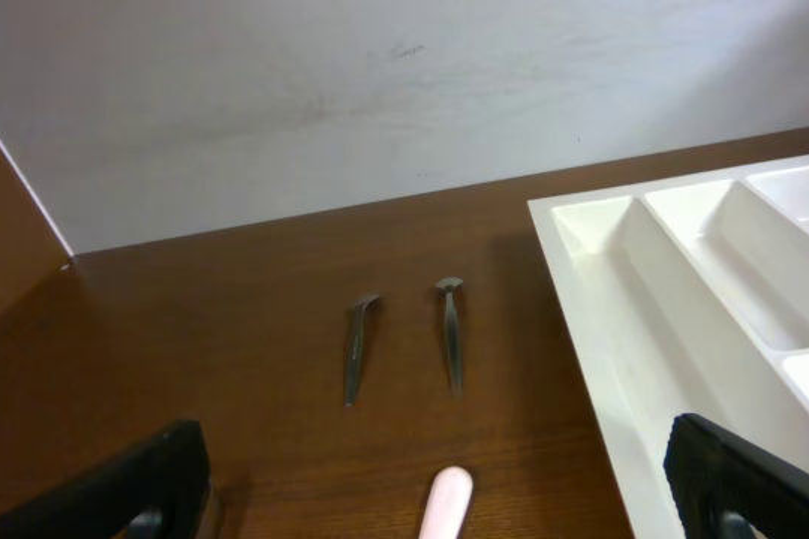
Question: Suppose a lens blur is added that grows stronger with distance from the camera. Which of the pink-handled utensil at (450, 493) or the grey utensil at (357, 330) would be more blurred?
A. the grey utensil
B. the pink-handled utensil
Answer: A

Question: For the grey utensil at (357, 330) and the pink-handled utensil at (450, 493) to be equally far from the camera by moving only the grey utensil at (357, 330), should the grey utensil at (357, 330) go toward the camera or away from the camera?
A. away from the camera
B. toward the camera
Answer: B

